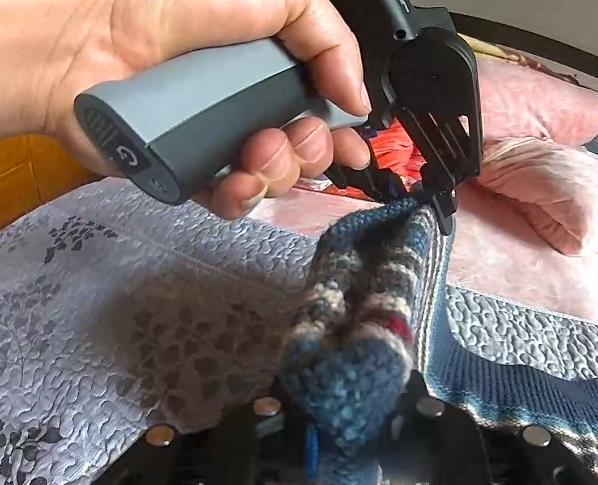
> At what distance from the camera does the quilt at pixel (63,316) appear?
It's about 15.8 inches away.
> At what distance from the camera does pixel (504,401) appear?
It's about 11.6 inches away.
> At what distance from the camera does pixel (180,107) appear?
It's about 4.8 inches away.
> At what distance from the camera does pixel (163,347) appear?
It's about 14.7 inches away.
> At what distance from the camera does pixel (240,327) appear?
It's about 16.2 inches away.
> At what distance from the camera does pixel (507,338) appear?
It's about 15.8 inches away.
